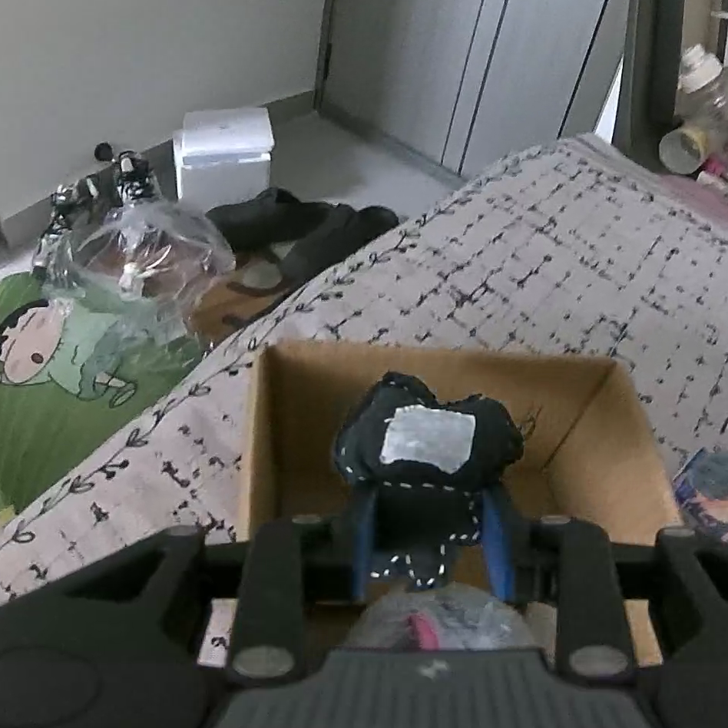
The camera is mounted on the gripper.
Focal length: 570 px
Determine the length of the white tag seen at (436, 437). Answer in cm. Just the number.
2.4
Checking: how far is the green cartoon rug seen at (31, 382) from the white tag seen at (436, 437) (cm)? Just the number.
89.9
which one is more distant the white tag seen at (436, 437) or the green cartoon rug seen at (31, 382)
green cartoon rug
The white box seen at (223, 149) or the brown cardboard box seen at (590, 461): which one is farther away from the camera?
white box
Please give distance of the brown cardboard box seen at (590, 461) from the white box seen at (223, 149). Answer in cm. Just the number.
104.4
